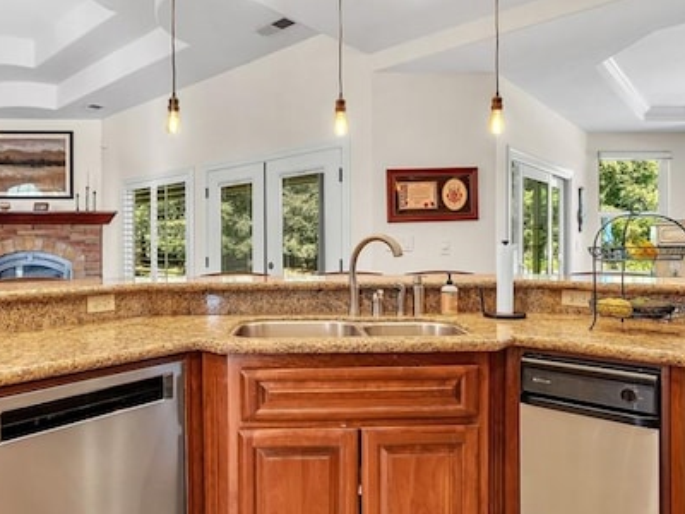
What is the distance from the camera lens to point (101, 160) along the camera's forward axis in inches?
248

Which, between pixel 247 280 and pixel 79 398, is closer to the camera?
pixel 79 398

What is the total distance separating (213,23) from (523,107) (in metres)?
2.63

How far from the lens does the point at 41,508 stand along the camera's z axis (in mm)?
1322

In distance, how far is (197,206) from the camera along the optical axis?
5151 mm

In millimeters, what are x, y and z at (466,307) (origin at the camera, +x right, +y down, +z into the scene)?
(565, 233, 2459)

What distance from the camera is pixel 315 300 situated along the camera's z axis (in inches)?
95.5

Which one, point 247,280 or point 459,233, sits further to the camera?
point 459,233

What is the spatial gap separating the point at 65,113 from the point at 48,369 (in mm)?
5587

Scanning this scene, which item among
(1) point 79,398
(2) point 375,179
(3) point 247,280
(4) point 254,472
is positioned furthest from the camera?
(2) point 375,179

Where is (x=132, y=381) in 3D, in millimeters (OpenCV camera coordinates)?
(-631, 373, 1526)

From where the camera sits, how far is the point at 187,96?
5.16m

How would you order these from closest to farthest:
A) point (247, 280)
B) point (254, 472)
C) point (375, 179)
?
point (254, 472) < point (247, 280) < point (375, 179)

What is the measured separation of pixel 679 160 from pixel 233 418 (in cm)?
666

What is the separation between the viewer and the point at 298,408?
5.50ft

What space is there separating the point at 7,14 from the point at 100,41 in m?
0.74

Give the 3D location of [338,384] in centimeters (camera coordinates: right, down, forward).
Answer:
(-2, 41, 169)

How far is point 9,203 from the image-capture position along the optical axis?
5.94m

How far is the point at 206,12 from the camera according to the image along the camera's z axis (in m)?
3.37

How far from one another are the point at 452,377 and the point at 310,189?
2.80m

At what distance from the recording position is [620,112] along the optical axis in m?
5.41

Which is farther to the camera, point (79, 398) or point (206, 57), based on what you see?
point (206, 57)

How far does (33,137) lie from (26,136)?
0.25 feet
